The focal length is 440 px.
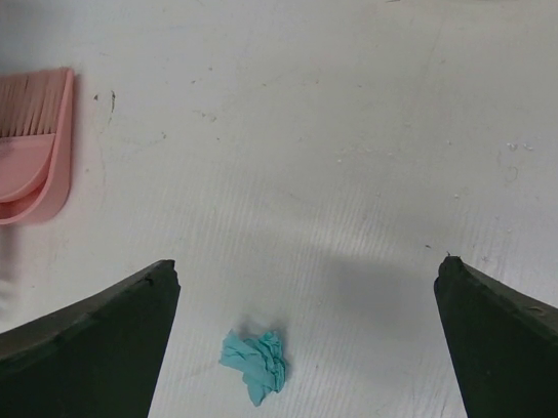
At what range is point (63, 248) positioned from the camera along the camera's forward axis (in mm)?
364

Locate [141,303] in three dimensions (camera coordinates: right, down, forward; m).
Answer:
(-0.037, 0.025, 0.118)

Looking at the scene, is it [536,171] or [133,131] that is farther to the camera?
[133,131]

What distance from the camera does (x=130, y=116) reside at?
35.8 cm

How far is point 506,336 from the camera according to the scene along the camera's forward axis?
92mm

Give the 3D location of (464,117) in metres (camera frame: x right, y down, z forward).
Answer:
(0.124, -0.062, 0.289)

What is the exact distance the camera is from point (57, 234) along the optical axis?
36.6 centimetres

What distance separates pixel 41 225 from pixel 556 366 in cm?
38.5

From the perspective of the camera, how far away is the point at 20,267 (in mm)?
373

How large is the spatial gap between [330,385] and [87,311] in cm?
23.5

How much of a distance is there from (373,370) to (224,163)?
0.597 ft

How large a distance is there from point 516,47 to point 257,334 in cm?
26.4

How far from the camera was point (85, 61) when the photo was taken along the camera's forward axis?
37.4 centimetres

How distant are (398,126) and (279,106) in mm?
88

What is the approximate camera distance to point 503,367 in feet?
0.308

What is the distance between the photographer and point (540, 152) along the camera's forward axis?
274 millimetres

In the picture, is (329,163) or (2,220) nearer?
(329,163)

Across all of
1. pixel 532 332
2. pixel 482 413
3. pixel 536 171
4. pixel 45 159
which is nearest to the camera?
pixel 532 332

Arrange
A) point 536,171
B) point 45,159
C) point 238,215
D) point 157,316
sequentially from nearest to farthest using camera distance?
point 157,316
point 536,171
point 238,215
point 45,159

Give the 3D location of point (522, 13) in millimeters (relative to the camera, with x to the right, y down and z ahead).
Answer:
(163, -131, 284)

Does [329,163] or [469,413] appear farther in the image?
[329,163]

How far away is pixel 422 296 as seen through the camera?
0.286 meters

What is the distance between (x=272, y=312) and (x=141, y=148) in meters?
0.164
